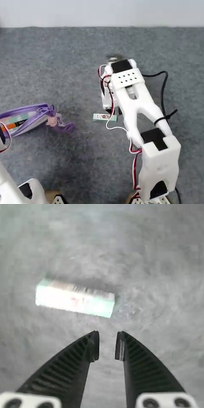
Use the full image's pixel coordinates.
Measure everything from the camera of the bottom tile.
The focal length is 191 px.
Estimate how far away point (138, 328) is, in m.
0.174
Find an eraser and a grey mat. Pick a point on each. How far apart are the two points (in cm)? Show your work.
Eraser: at (74, 298), depth ≈ 14.5 cm
Grey mat: at (178, 267), depth ≈ 14.8 cm
Gap in the image plane ≈ 8.3 cm
Depth gap = 14.8 - 14.5 = 0.3 cm
Distance = √(gap in the image plane² + depth gap²) = √(8.3² + 0.3²) = 8.3 cm
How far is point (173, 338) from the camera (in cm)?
18.0
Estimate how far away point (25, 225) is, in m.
0.132
